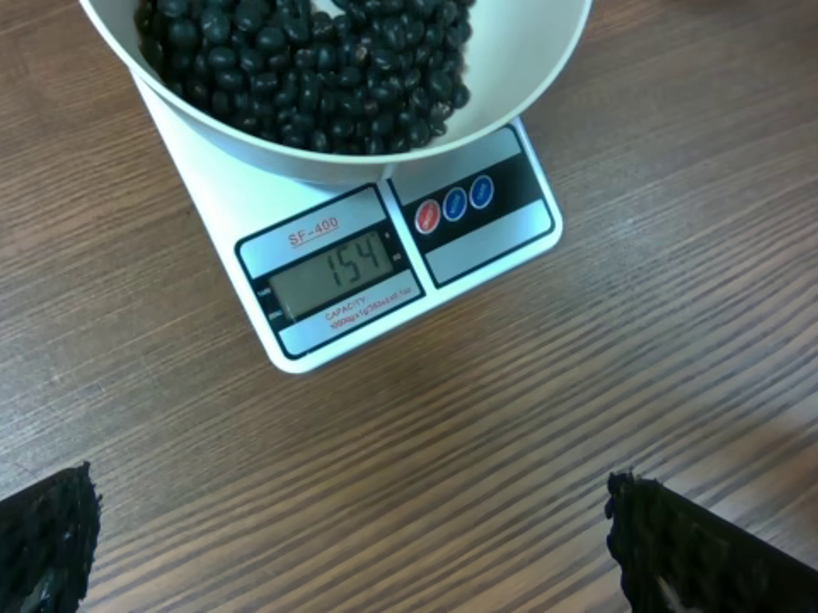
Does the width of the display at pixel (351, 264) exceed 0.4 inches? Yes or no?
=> Yes
